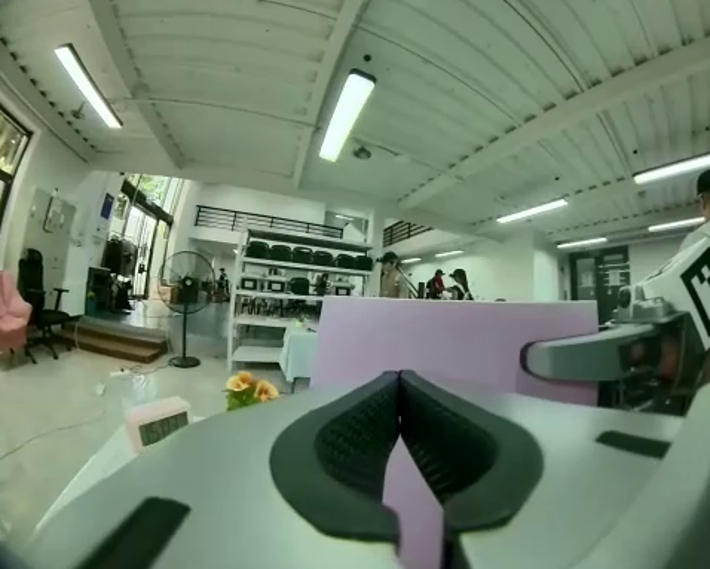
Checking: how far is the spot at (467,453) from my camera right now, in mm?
64 millimetres
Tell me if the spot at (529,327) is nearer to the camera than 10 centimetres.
nope
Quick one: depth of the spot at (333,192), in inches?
143.9 inches
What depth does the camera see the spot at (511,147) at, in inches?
67.4 inches
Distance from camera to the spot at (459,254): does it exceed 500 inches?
nope
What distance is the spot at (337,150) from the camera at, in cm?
206.6 centimetres
